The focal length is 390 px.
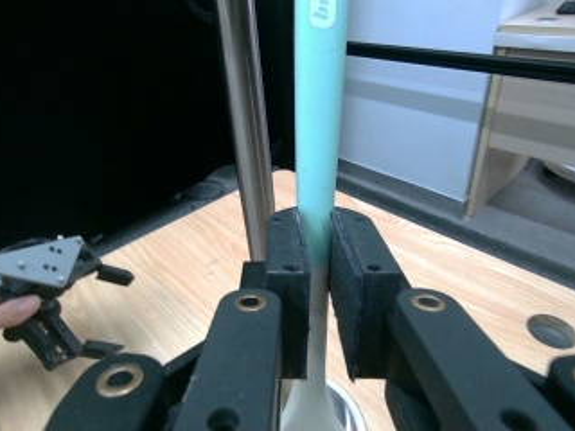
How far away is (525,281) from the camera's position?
50.9 cm

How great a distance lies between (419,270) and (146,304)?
379mm

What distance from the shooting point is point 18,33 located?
1115mm

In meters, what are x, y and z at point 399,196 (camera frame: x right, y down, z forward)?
(0.510, -0.085, 1.783)

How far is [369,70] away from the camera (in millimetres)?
1633

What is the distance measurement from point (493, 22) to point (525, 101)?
276 millimetres

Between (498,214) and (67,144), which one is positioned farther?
(498,214)

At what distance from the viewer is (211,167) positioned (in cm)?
187.5

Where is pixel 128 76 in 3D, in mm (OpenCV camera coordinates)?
(-578, -506, 1402)

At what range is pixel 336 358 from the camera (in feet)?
1.432

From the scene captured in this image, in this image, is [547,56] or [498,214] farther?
[498,214]

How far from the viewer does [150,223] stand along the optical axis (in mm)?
1699

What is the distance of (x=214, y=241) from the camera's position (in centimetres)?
63.7

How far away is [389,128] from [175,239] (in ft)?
4.195

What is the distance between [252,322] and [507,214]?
5.899 feet

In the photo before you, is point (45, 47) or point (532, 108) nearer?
point (45, 47)

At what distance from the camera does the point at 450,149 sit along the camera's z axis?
5.011 ft

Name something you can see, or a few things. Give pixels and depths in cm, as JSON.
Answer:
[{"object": "pole", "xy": [248, 117], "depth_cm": 18.7}, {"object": "teal handle", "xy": [318, 117], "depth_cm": 8.7}]
